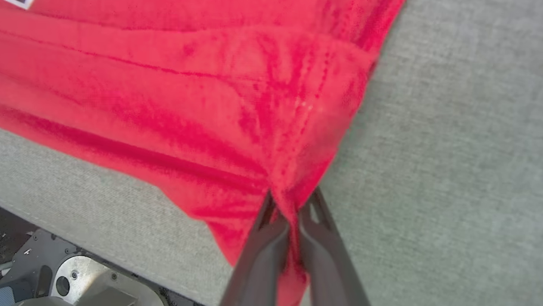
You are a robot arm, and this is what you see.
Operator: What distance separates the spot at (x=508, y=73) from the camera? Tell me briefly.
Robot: It's roughly 9.2 centimetres from the lens.
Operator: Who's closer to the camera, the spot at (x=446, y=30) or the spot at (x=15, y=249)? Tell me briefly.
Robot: I'd say the spot at (x=446, y=30).
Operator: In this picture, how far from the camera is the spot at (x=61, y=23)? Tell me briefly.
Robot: 13.0 centimetres.
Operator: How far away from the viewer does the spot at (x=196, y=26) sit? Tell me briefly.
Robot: Approximately 11.6 centimetres.
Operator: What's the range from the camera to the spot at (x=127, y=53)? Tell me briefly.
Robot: I'd say 12.3 centimetres.
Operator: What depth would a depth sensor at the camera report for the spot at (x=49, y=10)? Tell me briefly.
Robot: Close to 13.2 centimetres.
